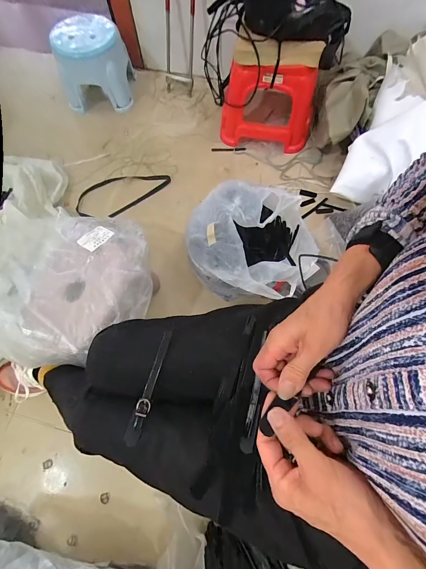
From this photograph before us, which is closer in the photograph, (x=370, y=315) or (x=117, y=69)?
(x=370, y=315)

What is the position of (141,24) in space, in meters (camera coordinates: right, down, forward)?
(-0.276, -0.996, 1.058)

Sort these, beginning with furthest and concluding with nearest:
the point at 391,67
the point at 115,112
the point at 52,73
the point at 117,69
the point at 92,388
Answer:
the point at 52,73 → the point at 115,112 → the point at 117,69 → the point at 391,67 → the point at 92,388

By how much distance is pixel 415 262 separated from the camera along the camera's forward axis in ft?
0.592

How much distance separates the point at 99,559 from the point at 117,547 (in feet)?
0.139

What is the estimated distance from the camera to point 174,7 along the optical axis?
93.7 centimetres

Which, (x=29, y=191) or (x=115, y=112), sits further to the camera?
(x=115, y=112)

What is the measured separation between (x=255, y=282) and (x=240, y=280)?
4.2 centimetres

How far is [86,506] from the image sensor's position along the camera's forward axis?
0.636 meters

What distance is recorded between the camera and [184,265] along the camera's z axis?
2.808 ft

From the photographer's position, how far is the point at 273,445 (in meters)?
0.249

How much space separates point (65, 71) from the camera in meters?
0.991

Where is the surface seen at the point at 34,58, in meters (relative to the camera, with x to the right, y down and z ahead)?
(-0.777, -0.980, 1.199)

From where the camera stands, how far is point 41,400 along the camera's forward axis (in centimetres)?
70.8

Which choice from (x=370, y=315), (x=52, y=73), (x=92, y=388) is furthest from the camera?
(x=52, y=73)

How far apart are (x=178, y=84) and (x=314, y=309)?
1197mm

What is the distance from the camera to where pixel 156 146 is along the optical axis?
41.45 inches

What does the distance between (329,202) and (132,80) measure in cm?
93.6

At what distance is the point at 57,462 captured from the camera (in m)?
0.668

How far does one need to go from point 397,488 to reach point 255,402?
7.21 inches

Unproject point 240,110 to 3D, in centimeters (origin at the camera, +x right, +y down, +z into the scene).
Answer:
(9.2, -59.2, 93.7)

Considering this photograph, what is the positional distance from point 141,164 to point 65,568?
1046mm

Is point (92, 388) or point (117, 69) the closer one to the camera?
point (92, 388)
